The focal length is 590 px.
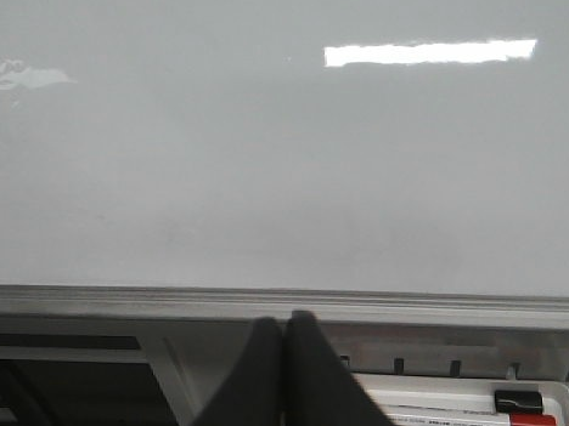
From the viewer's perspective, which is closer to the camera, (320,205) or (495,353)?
(320,205)

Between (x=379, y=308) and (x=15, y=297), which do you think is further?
(x=15, y=297)

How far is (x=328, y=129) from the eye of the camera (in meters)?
0.314

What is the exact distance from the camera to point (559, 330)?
1.039 ft

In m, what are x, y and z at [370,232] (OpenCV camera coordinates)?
(0.047, 0.011, 0.324)

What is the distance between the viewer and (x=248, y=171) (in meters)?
0.327

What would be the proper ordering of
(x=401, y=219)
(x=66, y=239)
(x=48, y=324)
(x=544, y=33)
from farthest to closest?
(x=48, y=324) > (x=66, y=239) > (x=401, y=219) > (x=544, y=33)

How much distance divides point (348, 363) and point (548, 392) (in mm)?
143

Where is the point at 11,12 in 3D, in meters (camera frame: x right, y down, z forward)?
(-0.150, -0.110, 0.327)

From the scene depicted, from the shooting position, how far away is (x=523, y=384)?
43.0 centimetres

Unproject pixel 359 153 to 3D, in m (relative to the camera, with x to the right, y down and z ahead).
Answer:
(0.040, -0.032, 0.314)

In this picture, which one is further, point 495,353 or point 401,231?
point 495,353

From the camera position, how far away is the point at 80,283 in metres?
0.361

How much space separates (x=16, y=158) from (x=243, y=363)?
301 mm

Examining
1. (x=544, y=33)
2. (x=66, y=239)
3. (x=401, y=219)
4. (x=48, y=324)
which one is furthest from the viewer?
(x=48, y=324)

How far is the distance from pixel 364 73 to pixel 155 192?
0.134m

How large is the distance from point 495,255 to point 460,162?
2.12 inches

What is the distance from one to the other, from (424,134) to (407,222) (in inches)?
1.90

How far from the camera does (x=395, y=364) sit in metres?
0.440

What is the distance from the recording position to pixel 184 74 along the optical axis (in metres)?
0.319

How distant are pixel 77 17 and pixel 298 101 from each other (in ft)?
0.422

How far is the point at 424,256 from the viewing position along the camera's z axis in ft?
1.058

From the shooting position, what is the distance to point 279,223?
13.04 inches
